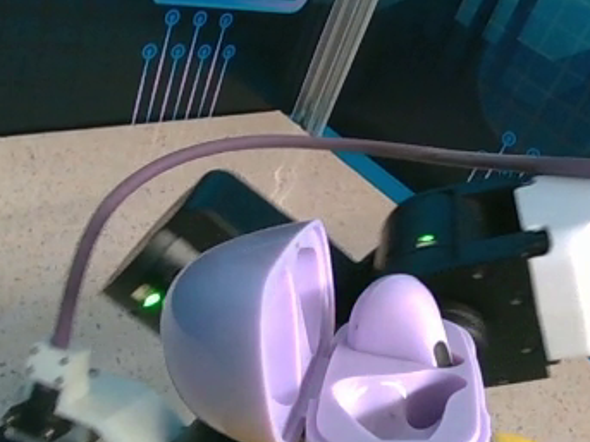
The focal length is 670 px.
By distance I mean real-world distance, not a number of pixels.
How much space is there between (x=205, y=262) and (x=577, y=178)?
0.679 feet

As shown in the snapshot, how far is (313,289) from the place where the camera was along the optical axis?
0.300 feet

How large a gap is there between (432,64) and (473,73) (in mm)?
60

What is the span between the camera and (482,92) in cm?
79.9

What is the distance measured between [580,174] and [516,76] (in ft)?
1.835

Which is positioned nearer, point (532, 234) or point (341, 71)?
point (532, 234)

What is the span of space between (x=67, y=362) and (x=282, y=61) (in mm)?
644

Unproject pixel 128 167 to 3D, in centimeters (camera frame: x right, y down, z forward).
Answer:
(-16.5, -5.3, 69.9)

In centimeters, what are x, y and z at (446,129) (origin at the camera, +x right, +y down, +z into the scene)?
(19.4, -11.7, 84.4)

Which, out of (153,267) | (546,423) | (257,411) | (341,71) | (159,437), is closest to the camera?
(257,411)

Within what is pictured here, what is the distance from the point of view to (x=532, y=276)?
0.723 ft

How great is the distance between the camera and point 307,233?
3.58 inches

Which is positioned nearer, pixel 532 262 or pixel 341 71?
pixel 532 262

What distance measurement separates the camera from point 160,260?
0.262 m

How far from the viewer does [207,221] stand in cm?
25.6

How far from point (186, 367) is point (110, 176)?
2.061 ft

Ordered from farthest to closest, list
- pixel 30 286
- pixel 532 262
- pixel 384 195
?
1. pixel 384 195
2. pixel 30 286
3. pixel 532 262

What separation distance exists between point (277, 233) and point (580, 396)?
63.8 centimetres

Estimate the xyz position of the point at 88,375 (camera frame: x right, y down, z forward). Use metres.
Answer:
(-0.094, 0.072, 0.323)

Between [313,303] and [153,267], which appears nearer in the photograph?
[313,303]

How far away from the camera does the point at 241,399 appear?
0.236 feet

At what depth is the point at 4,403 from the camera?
1.446ft

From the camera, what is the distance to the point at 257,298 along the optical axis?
0.235 ft
